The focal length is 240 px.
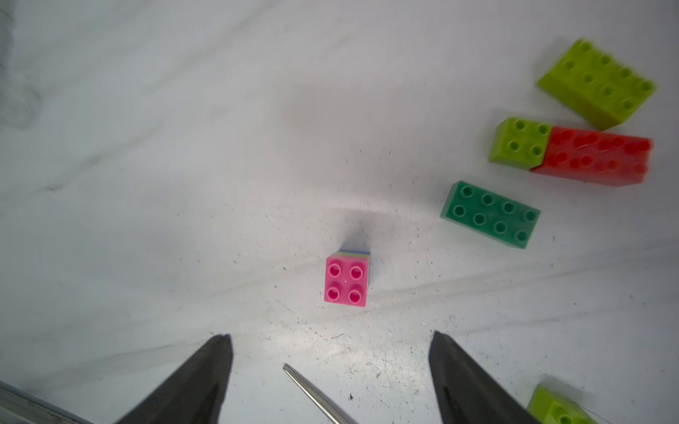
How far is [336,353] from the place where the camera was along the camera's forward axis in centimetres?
23.7

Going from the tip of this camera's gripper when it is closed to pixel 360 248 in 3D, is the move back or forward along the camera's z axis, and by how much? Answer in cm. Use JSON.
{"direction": "forward", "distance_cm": 14.2}

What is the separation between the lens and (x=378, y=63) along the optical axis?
243 millimetres

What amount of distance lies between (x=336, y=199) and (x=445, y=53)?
0.552 ft

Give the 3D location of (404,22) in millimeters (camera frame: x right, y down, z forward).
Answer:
(75, -178, 240)

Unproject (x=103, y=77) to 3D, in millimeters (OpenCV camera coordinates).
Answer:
(-311, -172, 326)

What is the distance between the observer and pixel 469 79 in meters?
0.224

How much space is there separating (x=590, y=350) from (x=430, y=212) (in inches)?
6.30

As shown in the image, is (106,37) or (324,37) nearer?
(324,37)

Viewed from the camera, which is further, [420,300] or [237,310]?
[237,310]

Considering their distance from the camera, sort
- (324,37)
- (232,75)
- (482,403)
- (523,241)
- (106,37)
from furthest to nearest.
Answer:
(106,37), (232,75), (324,37), (523,241), (482,403)

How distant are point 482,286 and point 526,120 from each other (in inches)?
5.34

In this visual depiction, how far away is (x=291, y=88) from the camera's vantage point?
26.3cm

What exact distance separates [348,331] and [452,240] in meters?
0.129

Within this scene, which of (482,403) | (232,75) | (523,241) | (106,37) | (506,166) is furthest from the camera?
(106,37)

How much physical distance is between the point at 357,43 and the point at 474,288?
25.3 centimetres

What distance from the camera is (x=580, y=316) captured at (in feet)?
0.641

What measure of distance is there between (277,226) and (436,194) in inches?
6.49

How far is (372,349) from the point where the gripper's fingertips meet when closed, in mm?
158

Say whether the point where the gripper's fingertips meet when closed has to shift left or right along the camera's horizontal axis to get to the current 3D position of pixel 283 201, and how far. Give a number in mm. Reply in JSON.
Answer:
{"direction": "left", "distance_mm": 51}

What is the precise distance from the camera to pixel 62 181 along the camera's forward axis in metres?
0.331

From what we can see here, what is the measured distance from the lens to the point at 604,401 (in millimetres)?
189

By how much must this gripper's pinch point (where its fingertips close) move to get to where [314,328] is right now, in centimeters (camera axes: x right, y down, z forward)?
(-1.6, 6.1, 14.8)

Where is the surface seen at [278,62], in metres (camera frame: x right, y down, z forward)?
(-0.059, -0.157, 0.268)

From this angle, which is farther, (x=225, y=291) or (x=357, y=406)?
(x=225, y=291)

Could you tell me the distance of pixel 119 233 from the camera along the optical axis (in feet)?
0.999

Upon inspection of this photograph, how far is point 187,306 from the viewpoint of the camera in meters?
0.277
